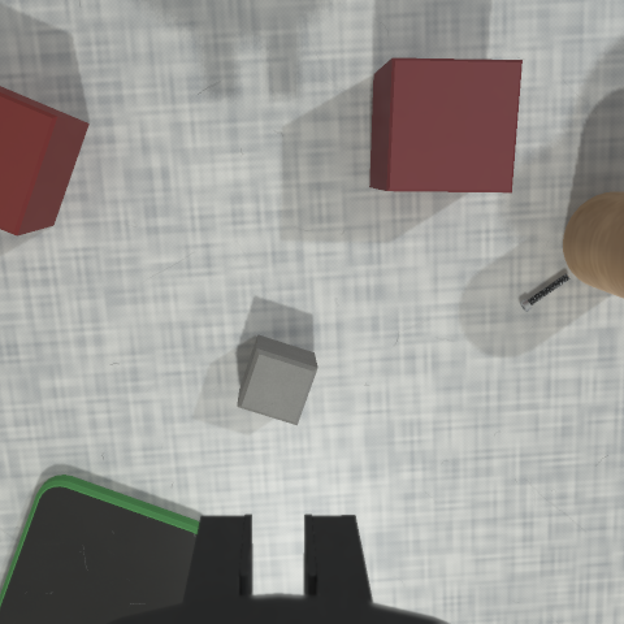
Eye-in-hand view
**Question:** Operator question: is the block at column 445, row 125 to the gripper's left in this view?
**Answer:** nope

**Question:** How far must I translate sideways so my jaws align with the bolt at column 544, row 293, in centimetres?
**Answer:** right by 10 cm

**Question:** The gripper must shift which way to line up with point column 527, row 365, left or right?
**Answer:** right

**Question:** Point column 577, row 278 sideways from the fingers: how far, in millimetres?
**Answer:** right by 117 mm

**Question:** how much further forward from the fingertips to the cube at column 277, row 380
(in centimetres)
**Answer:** 12 cm

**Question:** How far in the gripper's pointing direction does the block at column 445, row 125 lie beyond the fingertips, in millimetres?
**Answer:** 105 mm

